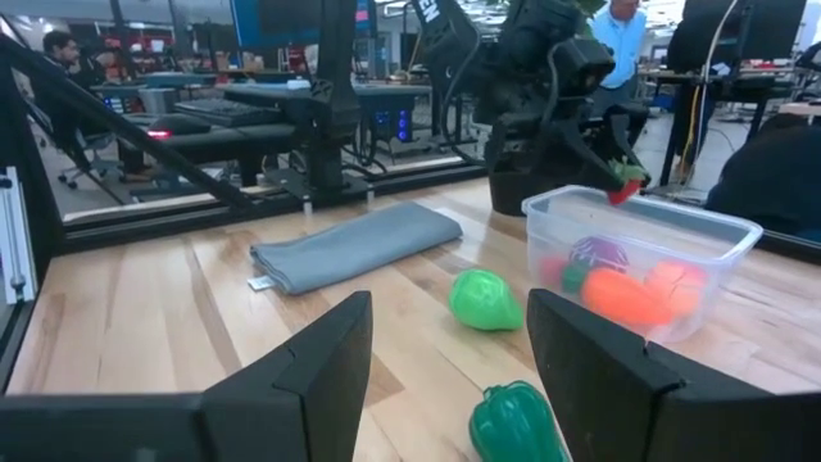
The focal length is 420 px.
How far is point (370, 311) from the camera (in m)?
0.104
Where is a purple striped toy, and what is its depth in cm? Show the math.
Position in the image: (597, 252)
Opposite edges: (574, 245), (628, 263)
Apparent size = √((628 − 574)² + (263 − 245)²) = 57 px
True size ≈ 4.5 cm
Depth = focal length × true size ÷ apparent size = 420 × 4.5 ÷ 57 = 33.2 cm
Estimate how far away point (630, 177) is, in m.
0.361
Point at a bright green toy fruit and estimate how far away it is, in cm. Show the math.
Position in the image: (485, 308)
Opposite edges: (449, 300), (516, 300)
Apparent size = 516 − 449 = 67 px
True size ≈ 5.5 cm
Depth = focal length × true size ÷ apparent size = 420 × 5.5 ÷ 67 = 34.5 cm
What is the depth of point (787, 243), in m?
0.491
